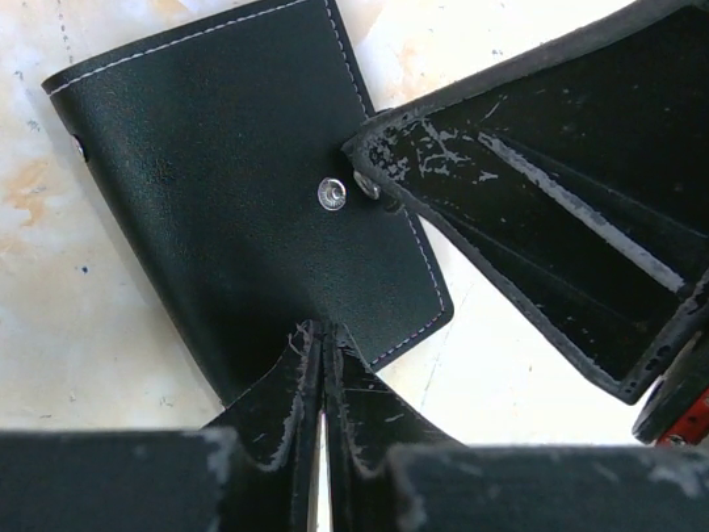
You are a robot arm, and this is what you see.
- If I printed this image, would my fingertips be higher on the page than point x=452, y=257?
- no
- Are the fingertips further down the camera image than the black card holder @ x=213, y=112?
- yes
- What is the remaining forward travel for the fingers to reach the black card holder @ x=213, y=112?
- ~0.037 m
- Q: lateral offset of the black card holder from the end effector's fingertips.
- 0.027 m left
